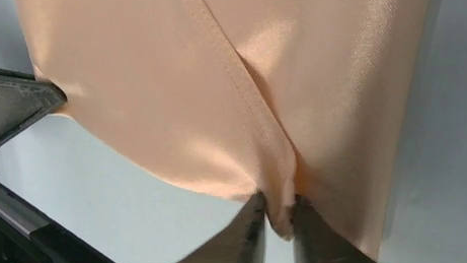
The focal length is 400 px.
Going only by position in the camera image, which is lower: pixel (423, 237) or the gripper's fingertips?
Pixel (423, 237)
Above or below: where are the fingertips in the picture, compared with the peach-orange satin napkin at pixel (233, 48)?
Below
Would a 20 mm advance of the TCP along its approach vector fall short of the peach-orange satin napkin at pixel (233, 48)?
Yep
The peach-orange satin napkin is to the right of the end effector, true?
Nope
